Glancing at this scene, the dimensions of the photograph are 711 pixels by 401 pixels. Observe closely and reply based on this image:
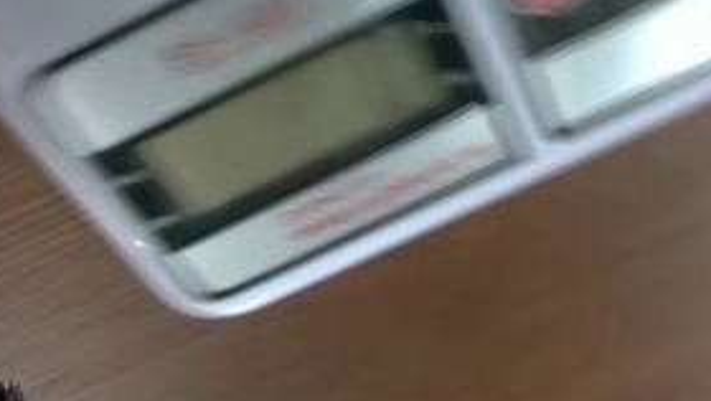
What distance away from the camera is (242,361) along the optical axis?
7.44 inches

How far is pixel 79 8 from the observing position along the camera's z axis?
0.424 feet

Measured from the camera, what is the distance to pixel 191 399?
193 millimetres

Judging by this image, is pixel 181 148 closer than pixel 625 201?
Yes

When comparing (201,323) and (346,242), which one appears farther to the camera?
(201,323)

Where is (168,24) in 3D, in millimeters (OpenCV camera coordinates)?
(-29, -28, 131)

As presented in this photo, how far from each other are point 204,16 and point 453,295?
0.086 meters

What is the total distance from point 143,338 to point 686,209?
12.2cm

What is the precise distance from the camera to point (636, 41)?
0.459ft

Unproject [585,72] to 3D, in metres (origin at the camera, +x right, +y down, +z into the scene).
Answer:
(0.041, -0.023, 0.143)

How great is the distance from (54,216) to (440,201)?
77 mm

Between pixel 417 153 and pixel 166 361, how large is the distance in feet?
0.259

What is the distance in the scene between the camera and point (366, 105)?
142mm

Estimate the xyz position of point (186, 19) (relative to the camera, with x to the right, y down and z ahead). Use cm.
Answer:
(-2.6, -2.9, 13.1)

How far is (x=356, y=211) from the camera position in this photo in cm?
15.4

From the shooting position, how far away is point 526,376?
195mm

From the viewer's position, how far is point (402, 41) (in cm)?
13.7

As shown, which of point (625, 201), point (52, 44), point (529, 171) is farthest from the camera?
point (625, 201)

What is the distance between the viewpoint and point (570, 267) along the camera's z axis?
0.181 metres

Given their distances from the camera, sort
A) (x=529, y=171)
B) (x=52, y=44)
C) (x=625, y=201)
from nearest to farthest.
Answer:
(x=52, y=44) < (x=529, y=171) < (x=625, y=201)

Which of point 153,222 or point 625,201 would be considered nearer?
point 153,222
